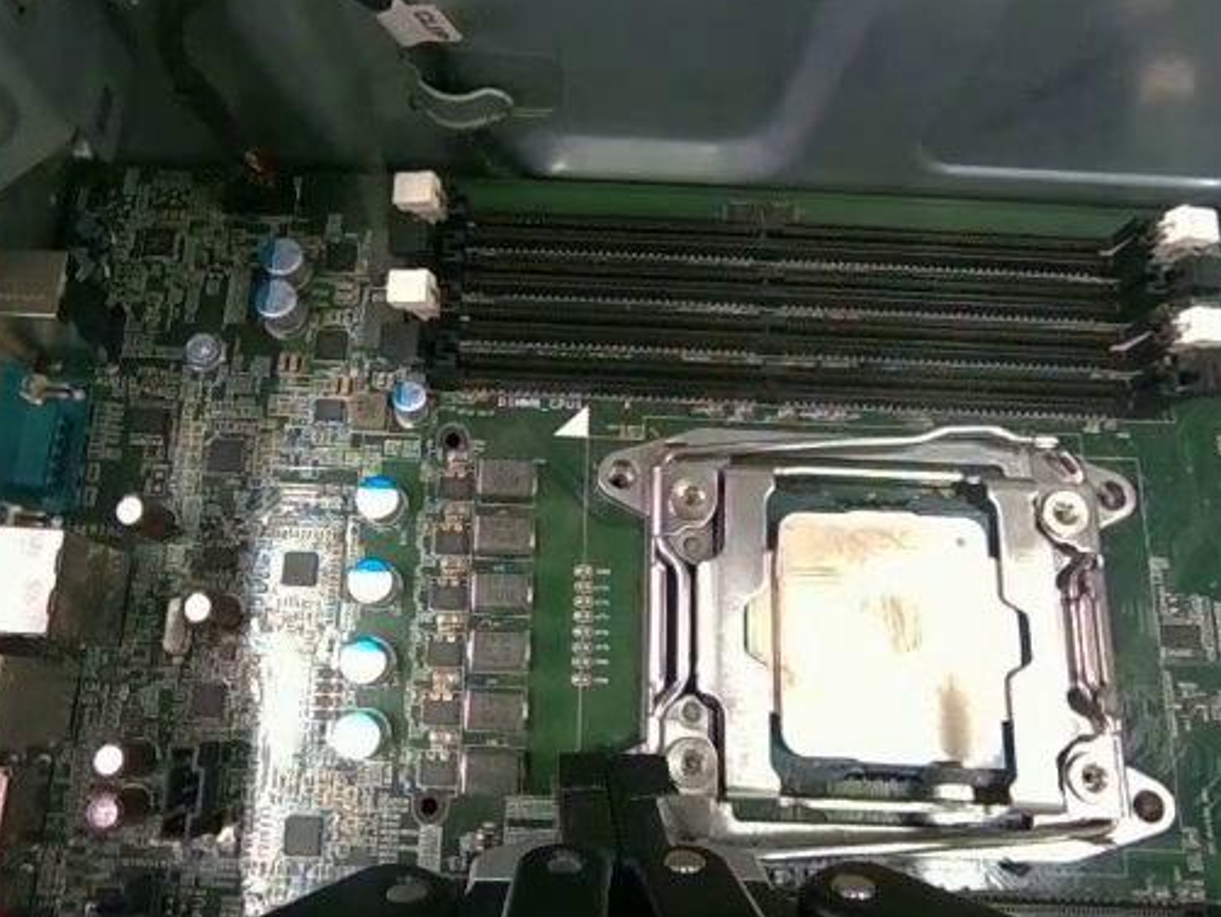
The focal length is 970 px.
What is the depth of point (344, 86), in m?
0.176
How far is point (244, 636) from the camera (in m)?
0.175
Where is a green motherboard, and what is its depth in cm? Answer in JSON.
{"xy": [256, 443], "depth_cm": 18.4}
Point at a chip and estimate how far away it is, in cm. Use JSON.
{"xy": [499, 533], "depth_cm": 17.3}
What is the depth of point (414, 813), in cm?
16.7
